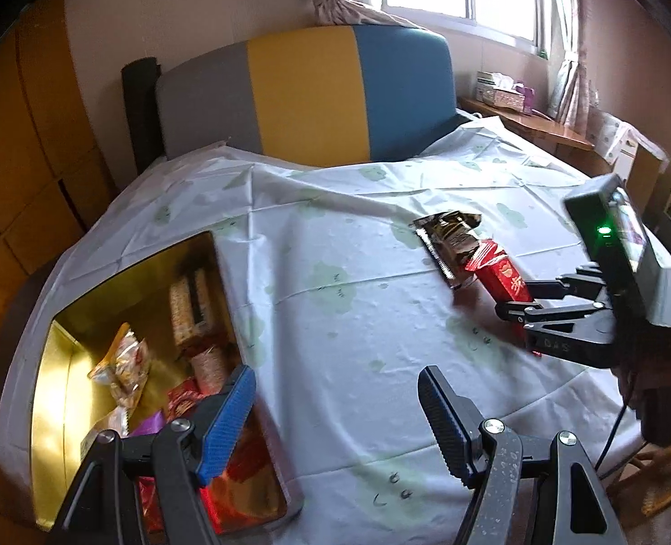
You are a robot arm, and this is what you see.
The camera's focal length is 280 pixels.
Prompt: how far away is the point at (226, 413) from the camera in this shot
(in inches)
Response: 3.1 inches

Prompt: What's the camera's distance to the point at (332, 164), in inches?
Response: 37.6 inches

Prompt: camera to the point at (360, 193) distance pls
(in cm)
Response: 40.3 centimetres

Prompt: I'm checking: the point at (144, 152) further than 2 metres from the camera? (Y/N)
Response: N

